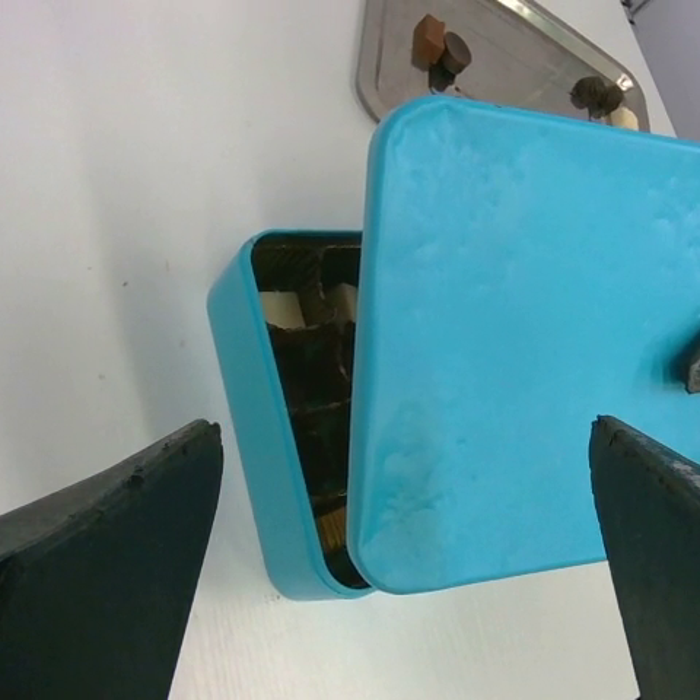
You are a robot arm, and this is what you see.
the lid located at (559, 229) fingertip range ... 12.5 centimetres.
